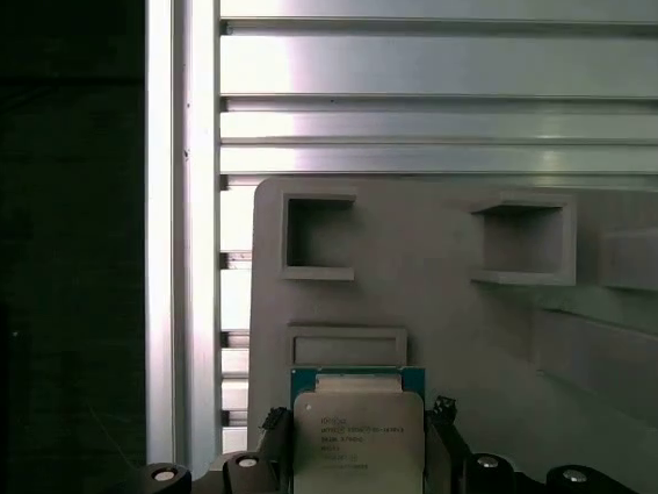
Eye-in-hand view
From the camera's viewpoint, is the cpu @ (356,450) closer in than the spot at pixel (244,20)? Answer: yes
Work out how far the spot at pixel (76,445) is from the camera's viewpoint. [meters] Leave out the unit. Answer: 1.053
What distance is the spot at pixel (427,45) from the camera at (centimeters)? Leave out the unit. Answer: 23.7
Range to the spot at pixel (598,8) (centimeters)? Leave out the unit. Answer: 23.9
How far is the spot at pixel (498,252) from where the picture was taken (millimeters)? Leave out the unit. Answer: 230
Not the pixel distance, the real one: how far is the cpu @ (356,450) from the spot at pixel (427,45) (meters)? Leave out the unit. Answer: 0.196
